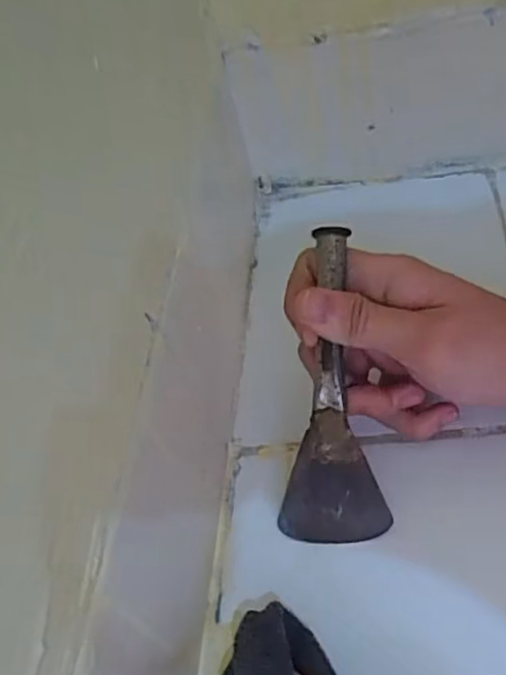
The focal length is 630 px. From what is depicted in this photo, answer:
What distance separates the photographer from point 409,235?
455 mm

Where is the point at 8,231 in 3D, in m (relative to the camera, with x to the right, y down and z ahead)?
(-0.236, -0.101, 0.670)

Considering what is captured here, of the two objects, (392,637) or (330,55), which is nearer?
(392,637)

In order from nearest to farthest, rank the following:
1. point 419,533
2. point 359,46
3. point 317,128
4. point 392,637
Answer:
point 392,637
point 419,533
point 359,46
point 317,128

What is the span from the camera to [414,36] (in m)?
0.375

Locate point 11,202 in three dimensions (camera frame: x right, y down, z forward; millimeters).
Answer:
(-227, -126, 654)

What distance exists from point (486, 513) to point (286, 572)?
0.319ft

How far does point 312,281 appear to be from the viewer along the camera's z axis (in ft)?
0.949

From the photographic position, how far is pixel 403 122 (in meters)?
0.416

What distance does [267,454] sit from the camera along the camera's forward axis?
0.328m

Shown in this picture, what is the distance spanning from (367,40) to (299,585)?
0.307 metres

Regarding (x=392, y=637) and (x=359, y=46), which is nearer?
(x=392, y=637)

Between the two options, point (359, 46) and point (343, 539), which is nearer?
point (343, 539)

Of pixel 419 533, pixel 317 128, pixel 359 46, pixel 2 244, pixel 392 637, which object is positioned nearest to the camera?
pixel 392 637

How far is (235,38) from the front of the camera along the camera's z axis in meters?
0.392

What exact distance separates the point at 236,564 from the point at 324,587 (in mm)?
45

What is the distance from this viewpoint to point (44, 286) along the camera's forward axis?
2.285 feet

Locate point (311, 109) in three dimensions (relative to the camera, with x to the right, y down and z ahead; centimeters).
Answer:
(3.9, -14.4, 41.6)

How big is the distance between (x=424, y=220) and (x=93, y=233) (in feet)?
1.168

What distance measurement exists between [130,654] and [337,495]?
11.4 cm

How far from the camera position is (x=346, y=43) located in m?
0.384

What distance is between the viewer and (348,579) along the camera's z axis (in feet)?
0.894

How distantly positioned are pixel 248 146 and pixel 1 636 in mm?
356
